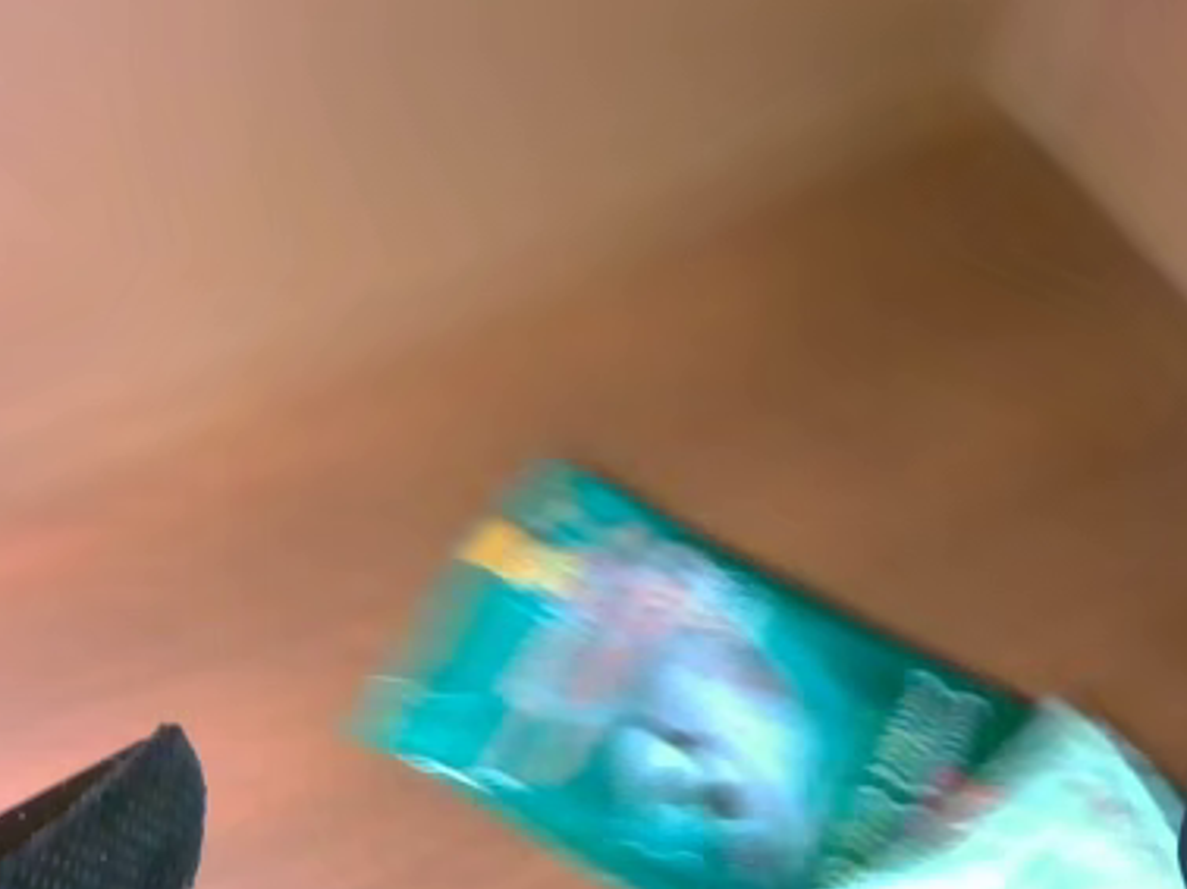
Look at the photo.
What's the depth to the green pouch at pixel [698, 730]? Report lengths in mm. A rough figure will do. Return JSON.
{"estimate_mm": 396}
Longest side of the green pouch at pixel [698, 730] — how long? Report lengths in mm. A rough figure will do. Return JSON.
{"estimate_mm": 214}
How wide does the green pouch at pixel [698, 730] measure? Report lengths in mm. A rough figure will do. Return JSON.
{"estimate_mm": 133}
